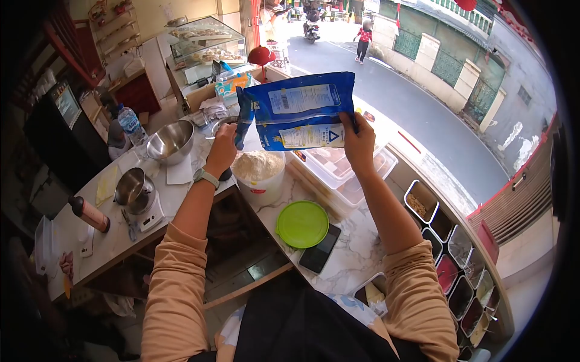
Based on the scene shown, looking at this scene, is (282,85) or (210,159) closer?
(282,85)

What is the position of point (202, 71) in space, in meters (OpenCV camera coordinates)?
(-0.588, -0.767, 1.106)

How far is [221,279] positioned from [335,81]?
135.6 cm

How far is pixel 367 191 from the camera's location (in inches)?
12.58

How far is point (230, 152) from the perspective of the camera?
0.408m

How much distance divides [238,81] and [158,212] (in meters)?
0.699

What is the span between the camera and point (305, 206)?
0.607 metres

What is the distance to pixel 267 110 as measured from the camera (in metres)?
0.405

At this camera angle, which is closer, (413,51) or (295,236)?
(295,236)

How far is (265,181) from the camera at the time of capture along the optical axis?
503 millimetres

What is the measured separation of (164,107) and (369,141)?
9.829 ft

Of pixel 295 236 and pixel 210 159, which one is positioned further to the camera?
pixel 295 236

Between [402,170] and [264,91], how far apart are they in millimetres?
613

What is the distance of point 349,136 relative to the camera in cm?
32.9

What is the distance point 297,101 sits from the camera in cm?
34.5

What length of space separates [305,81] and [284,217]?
0.415m

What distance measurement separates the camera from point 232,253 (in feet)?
3.957

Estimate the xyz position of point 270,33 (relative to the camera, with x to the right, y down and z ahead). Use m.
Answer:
(-0.151, -1.675, 1.709)

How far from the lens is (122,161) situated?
0.712 metres

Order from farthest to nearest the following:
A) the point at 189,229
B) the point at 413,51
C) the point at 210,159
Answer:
1. the point at 413,51
2. the point at 210,159
3. the point at 189,229

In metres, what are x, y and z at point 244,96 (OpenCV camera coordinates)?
(-0.091, -0.188, 0.405)

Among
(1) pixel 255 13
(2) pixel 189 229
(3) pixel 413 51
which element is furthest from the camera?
(3) pixel 413 51

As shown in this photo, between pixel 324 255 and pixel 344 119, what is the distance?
0.393 m
